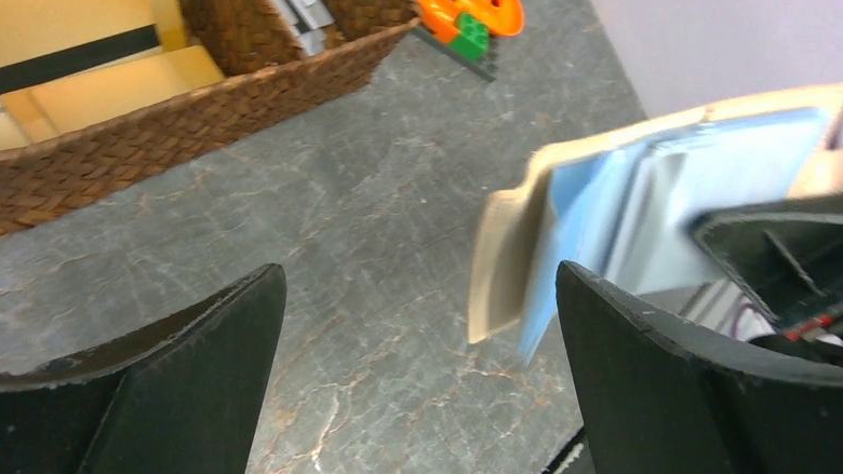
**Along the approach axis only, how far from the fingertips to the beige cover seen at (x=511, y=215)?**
0.8 in

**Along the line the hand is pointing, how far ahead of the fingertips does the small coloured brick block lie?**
12.2 in

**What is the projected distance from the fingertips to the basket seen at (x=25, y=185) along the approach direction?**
1.7 in

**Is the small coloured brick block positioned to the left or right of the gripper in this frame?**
right

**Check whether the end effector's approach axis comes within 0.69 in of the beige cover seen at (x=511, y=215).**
nope

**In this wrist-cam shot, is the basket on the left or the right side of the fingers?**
left

